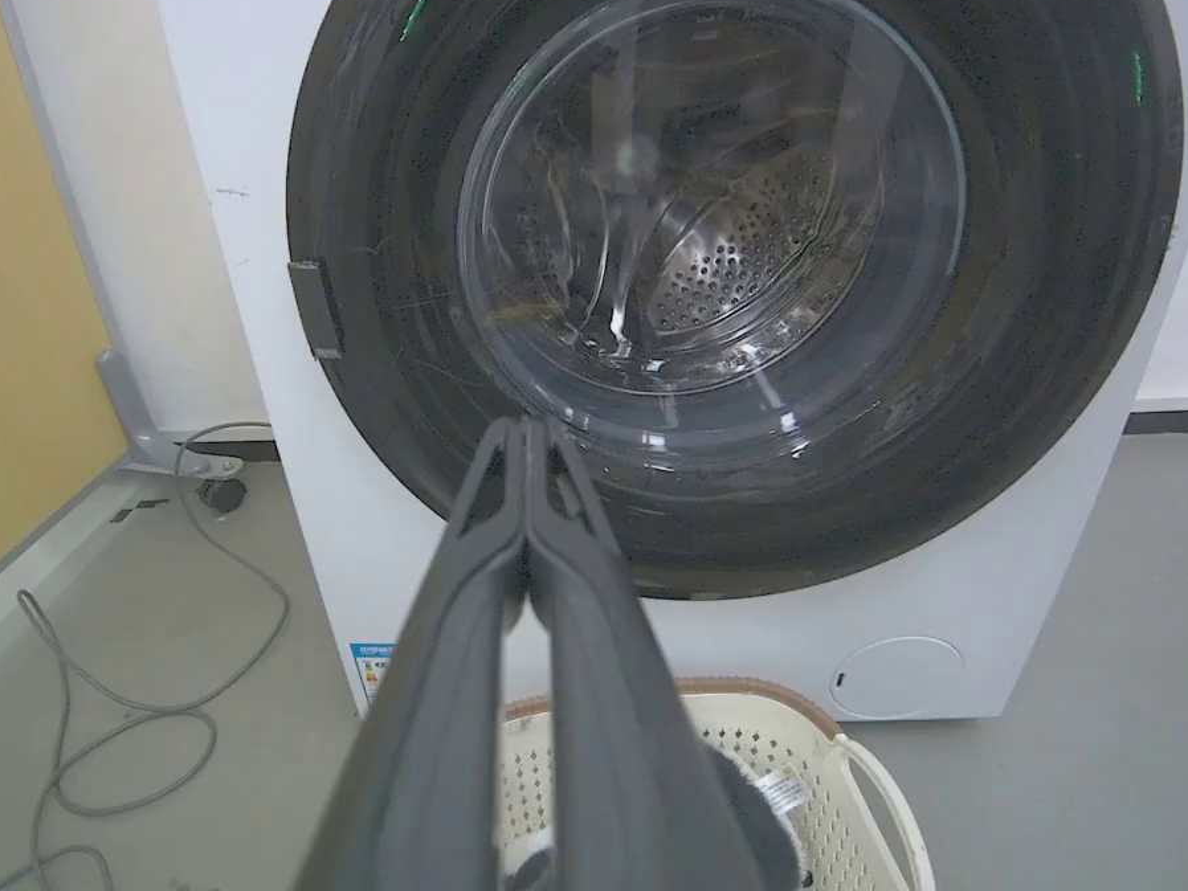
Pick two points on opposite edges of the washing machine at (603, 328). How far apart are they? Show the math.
Actual size ≈ 60.0 cm
Opposite edges: (247, 328), (1156, 328)
Size in pixels = 1156 - 247 = 909 px
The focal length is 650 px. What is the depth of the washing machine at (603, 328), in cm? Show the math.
Distance = focal length * actual size / size in pixels = 650 * 60.0 / 909 = 42.9 cm
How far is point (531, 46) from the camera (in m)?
0.353
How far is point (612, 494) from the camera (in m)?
0.460
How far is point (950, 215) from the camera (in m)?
0.388
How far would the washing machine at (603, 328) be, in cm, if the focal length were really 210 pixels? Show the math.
Distance = focal length * actual size / size in pixels = 210 * 60.0 / 909 = 13.9 cm
